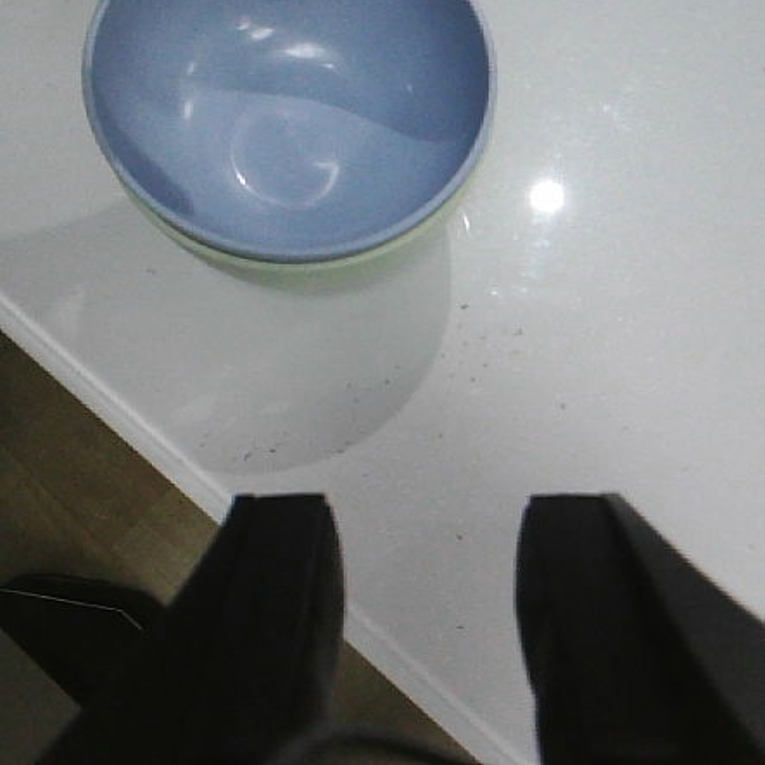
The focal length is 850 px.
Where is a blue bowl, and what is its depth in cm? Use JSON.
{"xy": [289, 90], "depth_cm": 34.2}
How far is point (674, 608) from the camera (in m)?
0.083
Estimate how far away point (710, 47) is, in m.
0.386
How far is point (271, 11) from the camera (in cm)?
32.9
